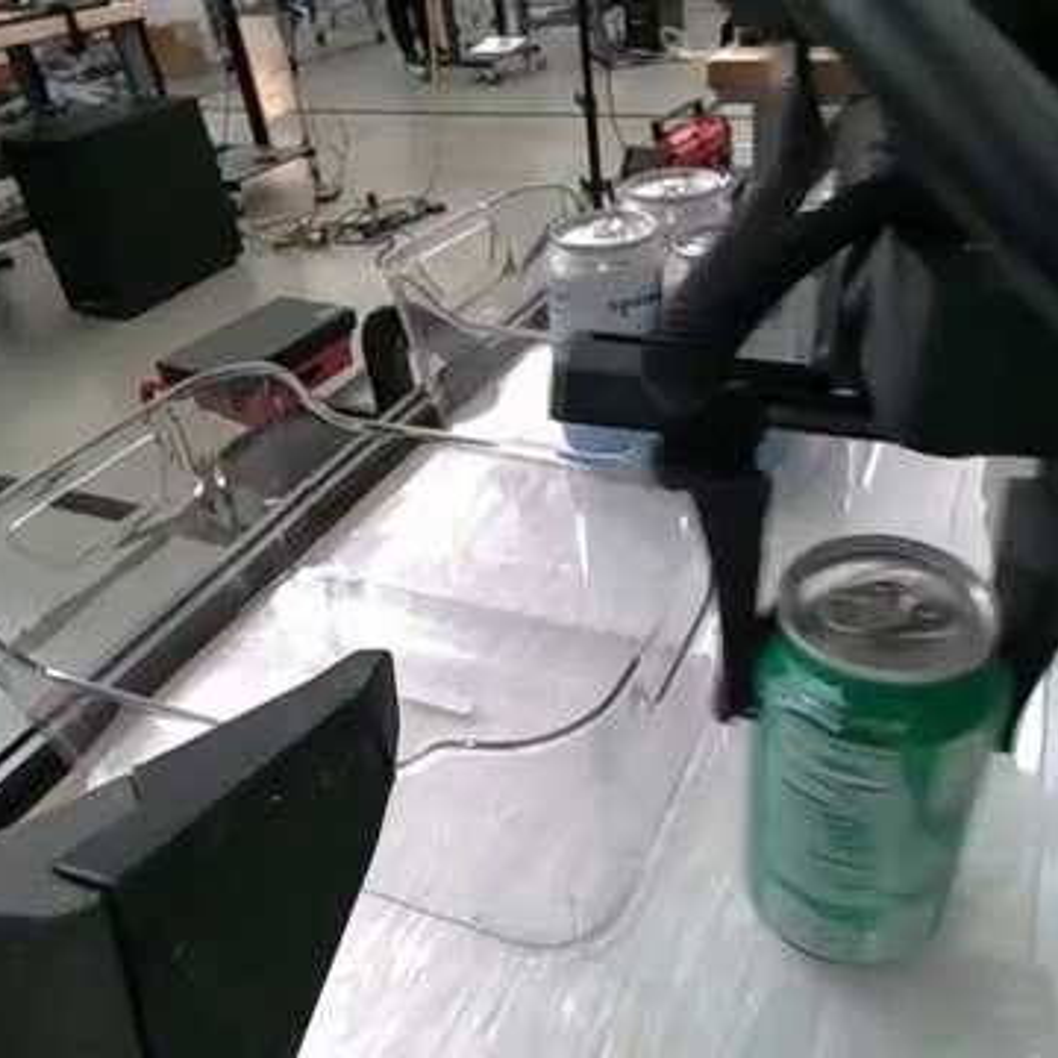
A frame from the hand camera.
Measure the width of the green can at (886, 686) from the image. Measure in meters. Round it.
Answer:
Around 0.05 m, I'd say.
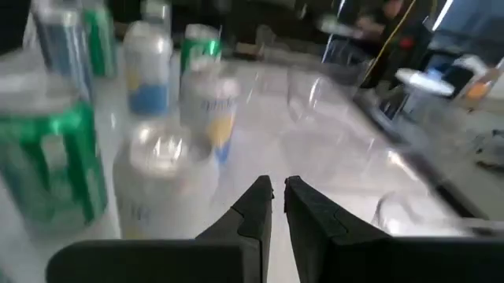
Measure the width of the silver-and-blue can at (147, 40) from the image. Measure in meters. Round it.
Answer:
Around 0.06 m, I'd say.
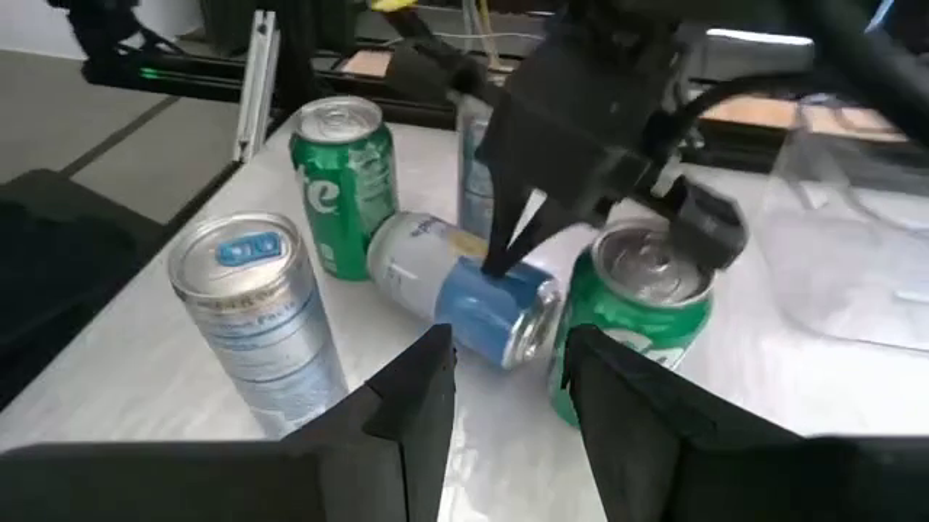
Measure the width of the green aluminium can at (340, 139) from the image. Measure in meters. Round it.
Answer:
Around 0.06 m, I'd say.
